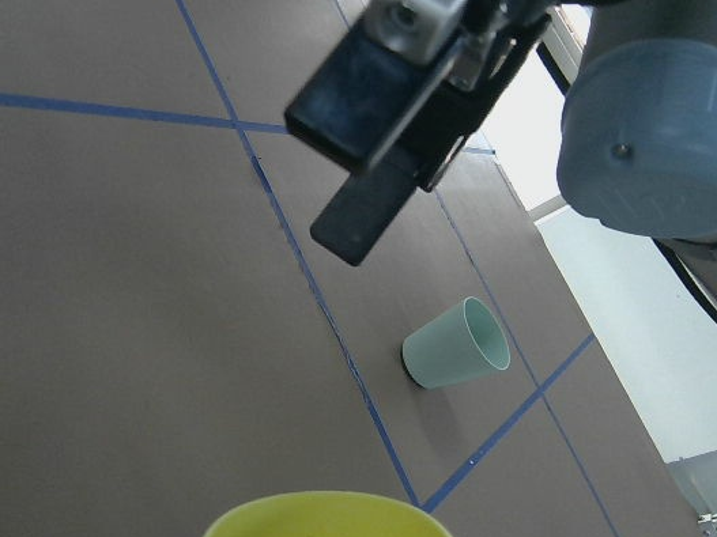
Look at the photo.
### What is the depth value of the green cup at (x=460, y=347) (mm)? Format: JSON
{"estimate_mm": 585}

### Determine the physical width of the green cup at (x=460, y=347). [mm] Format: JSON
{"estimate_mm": 63}

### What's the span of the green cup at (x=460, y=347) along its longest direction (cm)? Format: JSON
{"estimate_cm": 9.6}

